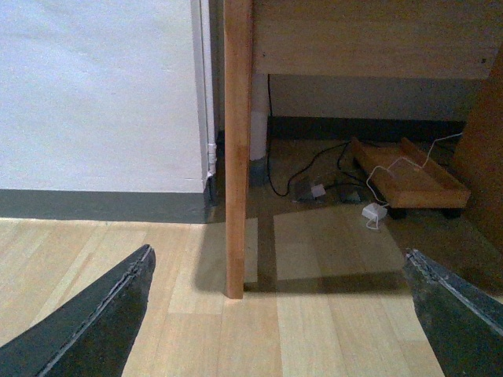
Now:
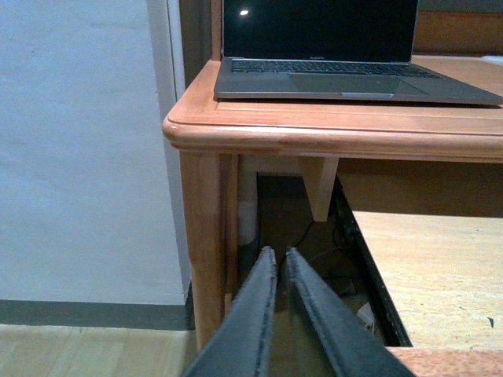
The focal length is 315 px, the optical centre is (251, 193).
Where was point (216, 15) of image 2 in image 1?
out of view
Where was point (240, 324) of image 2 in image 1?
on the gripper
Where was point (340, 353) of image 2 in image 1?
on the gripper
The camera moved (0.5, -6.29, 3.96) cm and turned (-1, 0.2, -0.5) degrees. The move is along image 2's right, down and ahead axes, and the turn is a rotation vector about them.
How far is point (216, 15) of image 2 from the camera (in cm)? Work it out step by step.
Match in image 1: out of view, so can't triangulate
Estimated depth ≈ 48.3 cm
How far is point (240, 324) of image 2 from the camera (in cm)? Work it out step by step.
Match in image 1: it moves with the camera, so can't triangulate
Estimated depth ≈ 6.7 cm
